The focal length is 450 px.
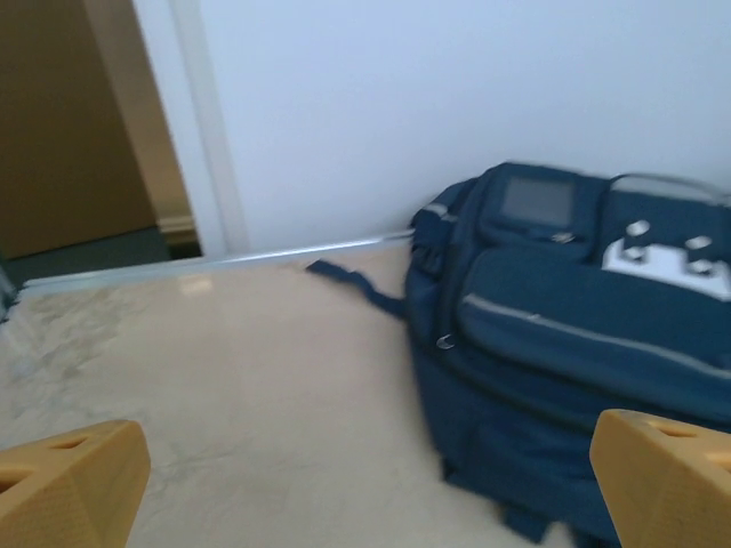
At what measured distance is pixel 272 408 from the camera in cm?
38.6

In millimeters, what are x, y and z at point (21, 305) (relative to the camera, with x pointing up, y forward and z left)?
(-39, 498, 384)

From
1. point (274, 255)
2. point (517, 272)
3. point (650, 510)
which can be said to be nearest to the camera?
point (650, 510)

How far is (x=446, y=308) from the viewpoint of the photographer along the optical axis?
39.2 centimetres

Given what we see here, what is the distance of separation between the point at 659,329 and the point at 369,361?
248 mm

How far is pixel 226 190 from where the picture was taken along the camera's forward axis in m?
0.588

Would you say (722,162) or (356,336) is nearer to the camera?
(356,336)

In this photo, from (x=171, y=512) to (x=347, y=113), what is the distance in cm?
45.3

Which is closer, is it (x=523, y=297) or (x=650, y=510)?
(x=650, y=510)

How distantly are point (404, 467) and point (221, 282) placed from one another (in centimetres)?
30.4

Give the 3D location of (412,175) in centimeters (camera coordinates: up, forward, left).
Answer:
(13.3, 62.0, -7.2)

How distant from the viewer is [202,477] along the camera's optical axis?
337mm

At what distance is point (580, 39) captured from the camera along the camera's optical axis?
546 mm

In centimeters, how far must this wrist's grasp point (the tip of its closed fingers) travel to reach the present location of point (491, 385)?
25.5

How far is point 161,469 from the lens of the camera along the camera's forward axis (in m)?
0.342

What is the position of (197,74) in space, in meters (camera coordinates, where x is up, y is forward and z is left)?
(0.220, 0.495, 0.184)

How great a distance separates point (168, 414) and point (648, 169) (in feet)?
2.453

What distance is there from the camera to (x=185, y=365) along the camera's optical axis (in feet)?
1.391

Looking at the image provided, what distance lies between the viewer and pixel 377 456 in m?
0.349

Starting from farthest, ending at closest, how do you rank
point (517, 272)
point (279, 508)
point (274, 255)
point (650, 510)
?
1. point (274, 255)
2. point (517, 272)
3. point (279, 508)
4. point (650, 510)

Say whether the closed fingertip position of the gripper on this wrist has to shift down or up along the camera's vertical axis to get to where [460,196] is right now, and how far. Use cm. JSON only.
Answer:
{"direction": "up", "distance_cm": 12.9}

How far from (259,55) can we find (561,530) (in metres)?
0.523

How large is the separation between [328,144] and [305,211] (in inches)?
4.04

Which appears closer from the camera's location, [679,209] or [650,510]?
[650,510]

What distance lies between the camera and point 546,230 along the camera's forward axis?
49.1 centimetres

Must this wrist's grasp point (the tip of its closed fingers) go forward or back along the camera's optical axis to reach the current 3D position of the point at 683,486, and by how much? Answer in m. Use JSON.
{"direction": "back", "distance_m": 0.026}

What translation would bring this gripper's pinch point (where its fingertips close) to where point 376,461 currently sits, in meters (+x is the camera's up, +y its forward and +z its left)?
(-0.114, 0.251, -0.011)
